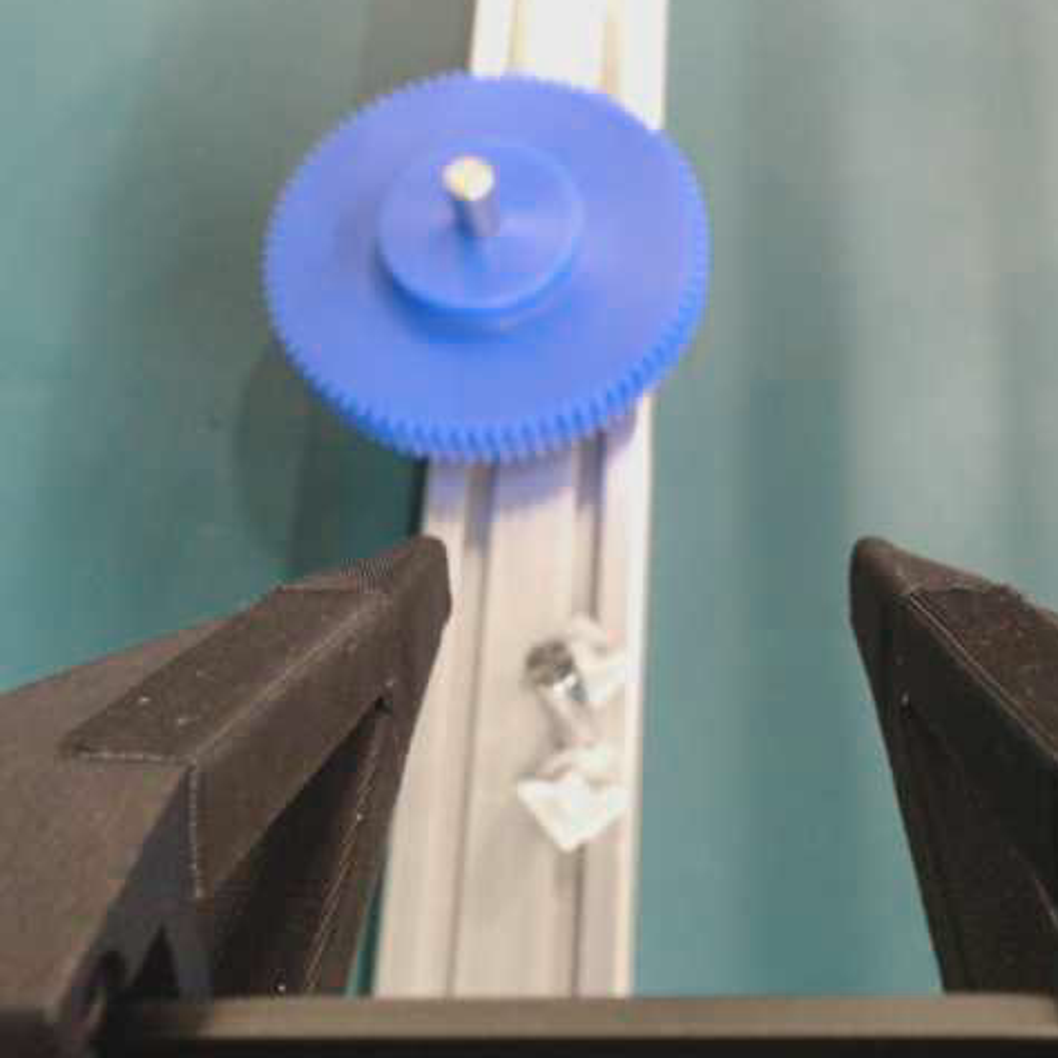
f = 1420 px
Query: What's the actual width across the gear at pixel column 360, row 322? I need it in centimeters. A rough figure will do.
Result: It measures about 12 cm.
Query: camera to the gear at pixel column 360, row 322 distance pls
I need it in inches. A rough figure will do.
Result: Approximately 15 in.
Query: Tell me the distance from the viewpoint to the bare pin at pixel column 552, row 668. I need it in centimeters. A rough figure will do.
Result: Maybe 31 cm.
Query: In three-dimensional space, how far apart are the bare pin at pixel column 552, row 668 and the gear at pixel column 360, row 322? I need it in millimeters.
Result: 120 mm or so.
